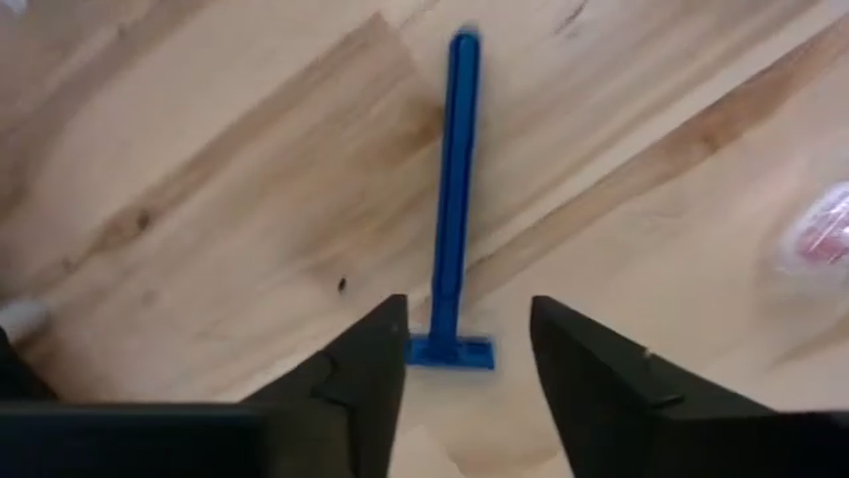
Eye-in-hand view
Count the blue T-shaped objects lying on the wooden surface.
Just one
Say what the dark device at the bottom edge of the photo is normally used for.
It is used for grasping and holding objects.
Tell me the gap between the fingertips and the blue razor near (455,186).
48 mm.
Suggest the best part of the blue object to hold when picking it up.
Its long, thin handle
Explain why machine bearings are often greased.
Grease reduces friction and wear between the moving parts.
